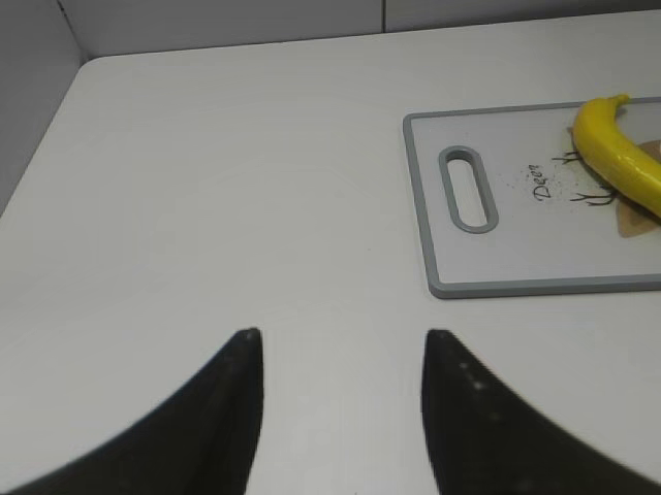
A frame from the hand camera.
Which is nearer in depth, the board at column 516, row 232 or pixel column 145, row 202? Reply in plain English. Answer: the board at column 516, row 232
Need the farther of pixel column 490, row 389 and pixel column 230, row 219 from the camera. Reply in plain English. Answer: Pixel column 230, row 219 is more distant.
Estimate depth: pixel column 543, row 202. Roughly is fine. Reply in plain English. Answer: The depth is 44 cm.
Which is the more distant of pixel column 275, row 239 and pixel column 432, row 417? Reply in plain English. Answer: That would be pixel column 275, row 239.
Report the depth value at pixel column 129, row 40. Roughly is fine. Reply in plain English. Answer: Roughly 67 cm from the viewpoint.
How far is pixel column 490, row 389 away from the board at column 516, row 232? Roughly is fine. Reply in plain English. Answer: I get 36 cm.
